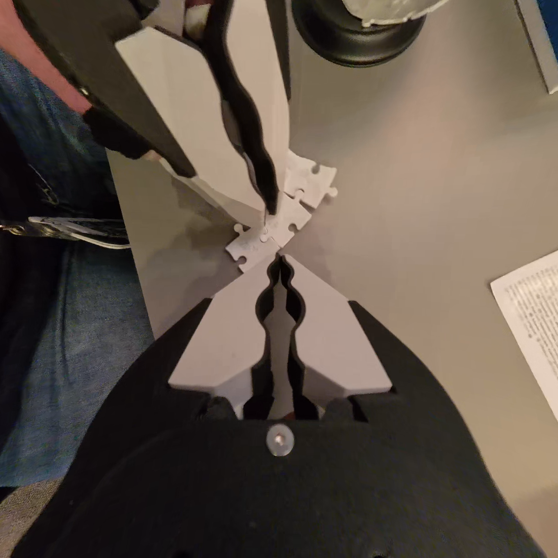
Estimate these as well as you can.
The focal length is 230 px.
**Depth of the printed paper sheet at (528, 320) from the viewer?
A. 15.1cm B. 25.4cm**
A.

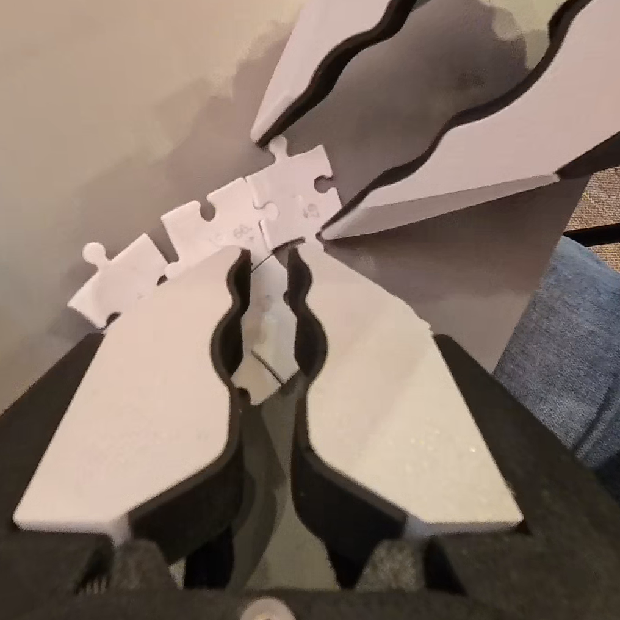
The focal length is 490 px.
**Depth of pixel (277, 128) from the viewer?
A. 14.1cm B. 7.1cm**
A.

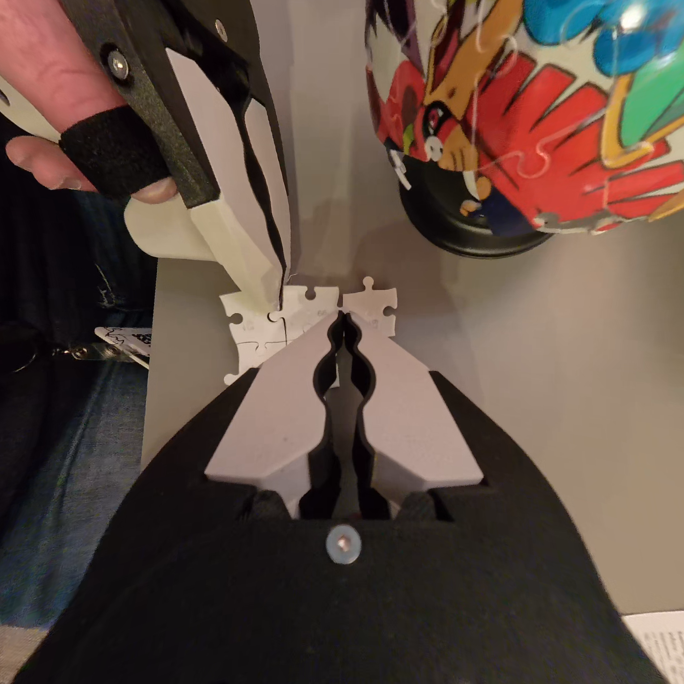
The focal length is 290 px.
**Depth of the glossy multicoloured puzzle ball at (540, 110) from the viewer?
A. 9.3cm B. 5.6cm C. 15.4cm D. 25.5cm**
B.

